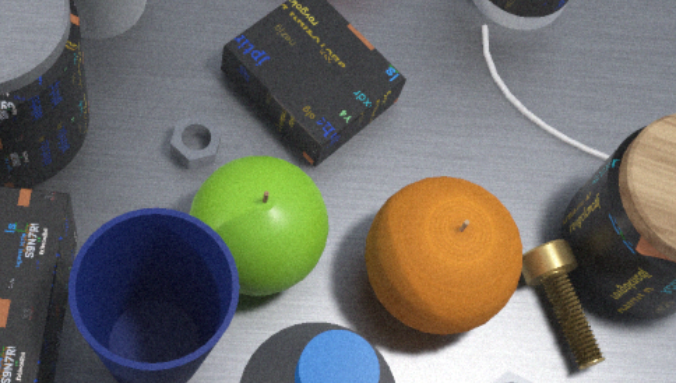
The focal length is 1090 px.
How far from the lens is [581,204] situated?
0.61 meters

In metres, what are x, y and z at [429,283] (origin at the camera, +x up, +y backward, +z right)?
(-0.045, -0.544, 0.045)

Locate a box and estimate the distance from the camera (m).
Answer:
(312,74), 0.622 m

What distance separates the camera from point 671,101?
2.256ft

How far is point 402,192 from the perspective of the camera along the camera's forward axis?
22.49 inches

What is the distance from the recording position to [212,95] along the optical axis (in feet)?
2.10

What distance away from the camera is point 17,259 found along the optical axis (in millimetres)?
519

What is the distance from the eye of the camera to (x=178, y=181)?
2.021 feet

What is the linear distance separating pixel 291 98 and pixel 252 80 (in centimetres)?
2.6

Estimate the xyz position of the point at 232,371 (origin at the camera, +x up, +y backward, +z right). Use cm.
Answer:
(-9.4, -58.0, -5.5)

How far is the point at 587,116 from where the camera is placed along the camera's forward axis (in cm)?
67.4

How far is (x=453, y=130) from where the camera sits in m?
0.66
